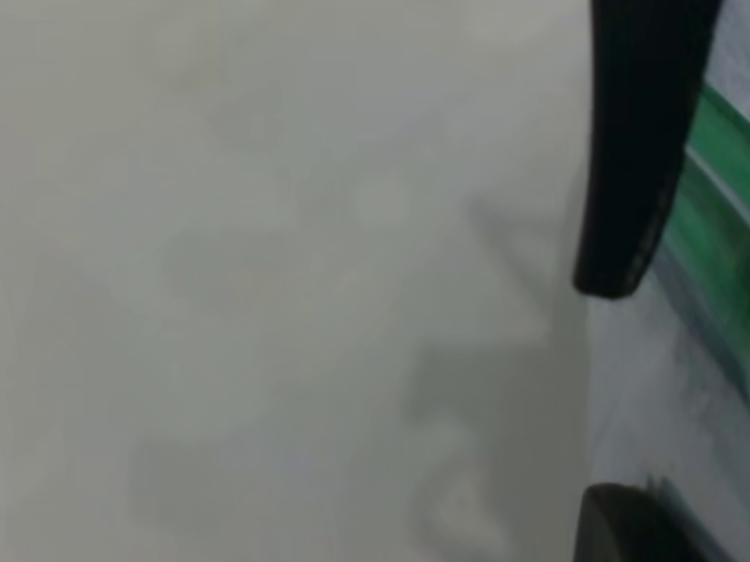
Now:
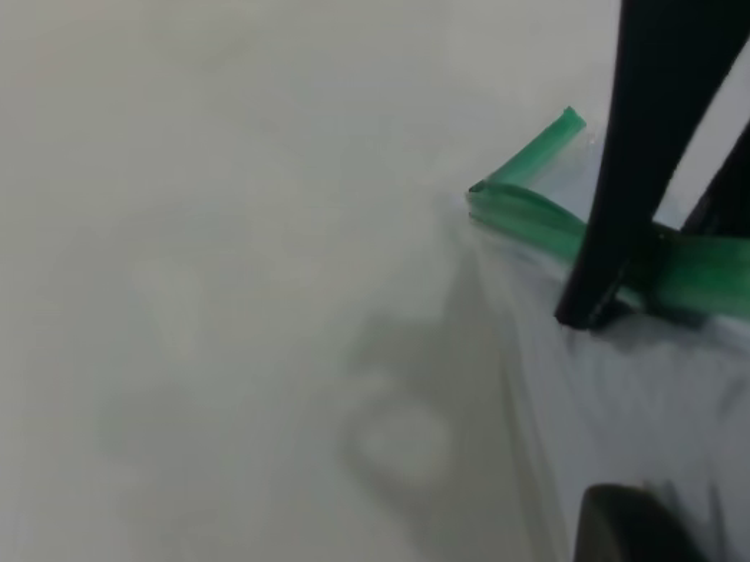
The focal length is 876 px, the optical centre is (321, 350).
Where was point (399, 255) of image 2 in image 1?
[382, 281]
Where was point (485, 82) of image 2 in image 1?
[459, 63]
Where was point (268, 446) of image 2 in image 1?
[251, 533]
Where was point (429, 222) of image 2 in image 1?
[413, 236]
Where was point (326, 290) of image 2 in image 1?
[301, 333]
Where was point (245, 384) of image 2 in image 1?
[218, 460]
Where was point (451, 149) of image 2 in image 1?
[428, 147]
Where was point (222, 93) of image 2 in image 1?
[162, 122]
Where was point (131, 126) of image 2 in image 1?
[64, 175]
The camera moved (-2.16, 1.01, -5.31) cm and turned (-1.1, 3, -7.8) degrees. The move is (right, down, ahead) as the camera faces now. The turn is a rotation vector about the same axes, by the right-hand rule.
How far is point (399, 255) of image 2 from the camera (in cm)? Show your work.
Same point in image 1: (382, 281)
Lens distortion: small
With the camera's turn undone = (382, 281) rotated by (1.1, -3, 7.8) degrees = (346, 270)
Shift in x = 346 - 399 = -53 px
Pixels from centre = 346 - 321 = 25 px
Depth = (focal length * move right - pixels from centre * move ahead) / shift = (876 * (-2.16) - 25 * (-5.31)) / (-53) = (-1892.16 - (-132.75)) / (-53) = -1759.41 / (-53) = 33.2 cm
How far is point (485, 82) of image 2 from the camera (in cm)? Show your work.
Same point in image 1: (459, 63)
Lens distortion: small
With the camera's turn undone = (459, 63) rotated by (1.1, -3, 7.8) degrees = (452, 65)
Shift in x = 452 - 485 = -33 px
Pixels from centre = 452 - 321 = 131 px
Depth = (focal length * move right - pixels from centre * move ahead) / shift = (876 * (-2.16) - 131 * (-5.31)) / (-33) = (-1892.16 - (-695.61)) / (-33) = -1196.55 / (-33) = 36.3 cm
